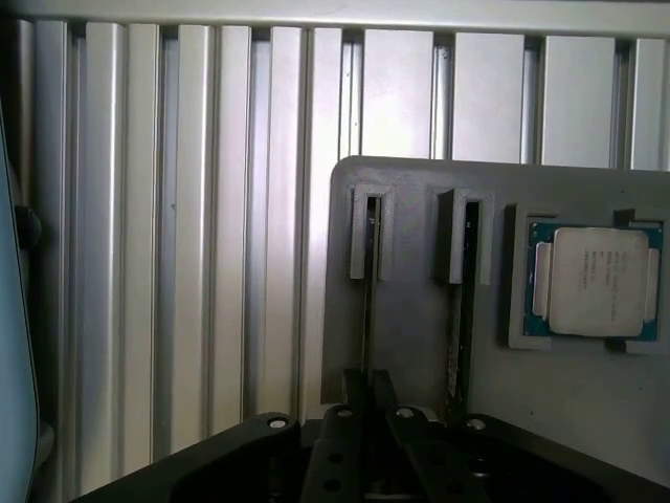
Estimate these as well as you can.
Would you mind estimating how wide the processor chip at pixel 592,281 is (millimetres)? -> 39
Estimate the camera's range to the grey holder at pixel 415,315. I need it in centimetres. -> 17.2
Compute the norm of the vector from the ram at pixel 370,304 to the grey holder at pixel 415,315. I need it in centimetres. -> 2.0
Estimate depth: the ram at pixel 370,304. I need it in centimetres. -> 17.1
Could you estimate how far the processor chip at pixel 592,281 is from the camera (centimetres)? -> 15.8
